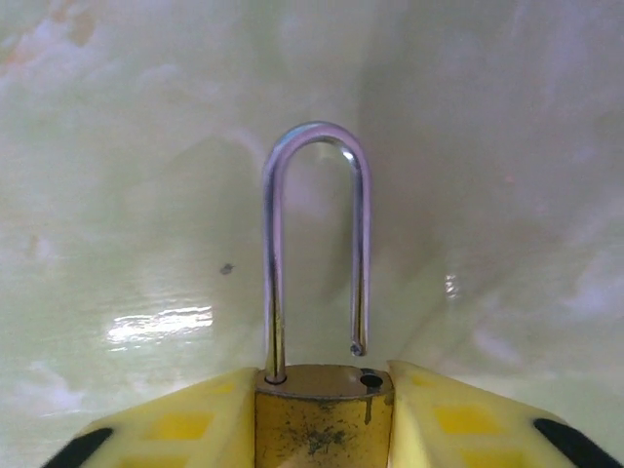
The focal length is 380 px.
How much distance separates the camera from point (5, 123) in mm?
84

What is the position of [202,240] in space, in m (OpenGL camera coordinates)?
(-0.027, -0.001, -0.090)

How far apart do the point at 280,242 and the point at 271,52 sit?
0.04 metres

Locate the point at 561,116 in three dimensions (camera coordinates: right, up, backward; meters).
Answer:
(0.052, 0.025, -0.079)

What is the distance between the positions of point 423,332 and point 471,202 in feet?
0.11

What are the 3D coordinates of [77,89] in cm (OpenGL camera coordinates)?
(-5.1, 3.1, -8.1)

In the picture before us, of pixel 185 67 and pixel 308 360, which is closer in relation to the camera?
pixel 185 67

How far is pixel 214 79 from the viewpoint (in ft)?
0.26

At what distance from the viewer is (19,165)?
8.6 cm

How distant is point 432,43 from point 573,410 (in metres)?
0.10

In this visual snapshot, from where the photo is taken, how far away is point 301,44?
0.08 meters

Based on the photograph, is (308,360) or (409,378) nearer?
(409,378)

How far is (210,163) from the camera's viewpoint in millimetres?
85

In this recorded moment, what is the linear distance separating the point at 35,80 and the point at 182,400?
7.4 centimetres

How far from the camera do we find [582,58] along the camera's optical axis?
76 mm

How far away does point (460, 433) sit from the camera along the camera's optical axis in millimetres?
61

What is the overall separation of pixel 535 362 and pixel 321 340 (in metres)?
0.06

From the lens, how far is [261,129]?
0.08 m

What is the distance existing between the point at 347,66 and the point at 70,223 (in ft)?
0.24

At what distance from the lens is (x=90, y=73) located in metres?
0.08
